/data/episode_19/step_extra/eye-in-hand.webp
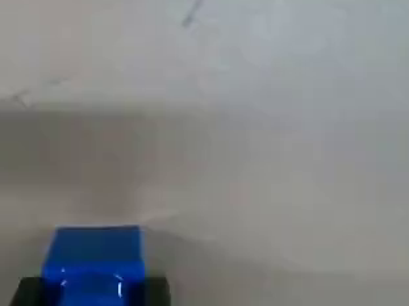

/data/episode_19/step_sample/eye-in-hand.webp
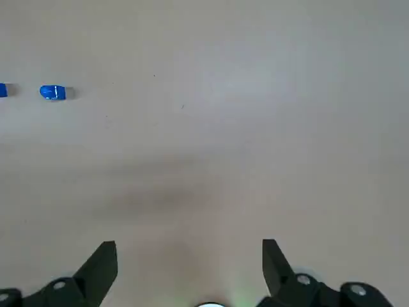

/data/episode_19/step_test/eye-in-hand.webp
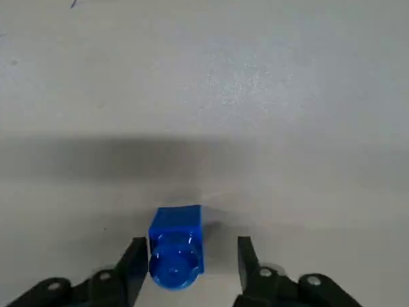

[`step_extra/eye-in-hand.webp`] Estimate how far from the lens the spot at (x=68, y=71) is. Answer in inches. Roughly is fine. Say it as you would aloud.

Seven inches.

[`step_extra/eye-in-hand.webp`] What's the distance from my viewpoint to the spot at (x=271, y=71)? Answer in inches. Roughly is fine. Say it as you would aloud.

Seven inches.

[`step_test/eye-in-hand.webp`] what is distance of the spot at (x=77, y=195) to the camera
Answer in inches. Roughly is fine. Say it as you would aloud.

Seven inches.

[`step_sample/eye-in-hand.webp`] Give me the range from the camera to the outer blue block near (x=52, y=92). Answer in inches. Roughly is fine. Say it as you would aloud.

Twenty-two inches.

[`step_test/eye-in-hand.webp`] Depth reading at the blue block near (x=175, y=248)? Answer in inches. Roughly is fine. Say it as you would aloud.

Five inches.

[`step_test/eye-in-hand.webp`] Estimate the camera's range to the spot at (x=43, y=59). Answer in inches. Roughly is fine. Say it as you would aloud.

Seven inches.

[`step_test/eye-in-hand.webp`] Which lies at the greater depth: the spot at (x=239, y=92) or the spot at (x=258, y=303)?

The spot at (x=239, y=92).

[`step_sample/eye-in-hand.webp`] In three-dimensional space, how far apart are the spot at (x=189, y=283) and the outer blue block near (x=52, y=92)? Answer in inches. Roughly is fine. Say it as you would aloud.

Twenty-four inches.

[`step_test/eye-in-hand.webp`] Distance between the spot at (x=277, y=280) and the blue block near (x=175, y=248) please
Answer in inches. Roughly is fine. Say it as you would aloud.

Two inches.

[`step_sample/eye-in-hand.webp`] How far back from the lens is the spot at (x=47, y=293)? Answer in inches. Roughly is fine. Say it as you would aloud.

Four inches.

